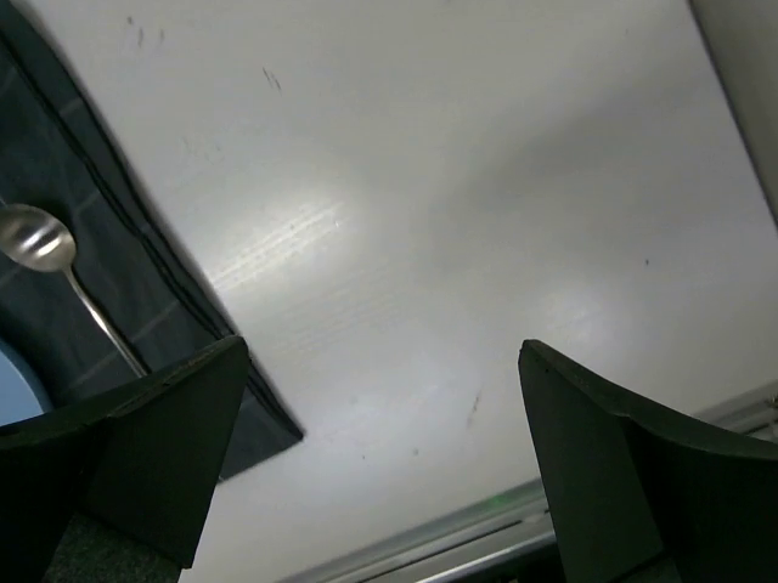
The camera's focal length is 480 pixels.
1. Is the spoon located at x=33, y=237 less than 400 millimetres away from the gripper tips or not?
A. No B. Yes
B
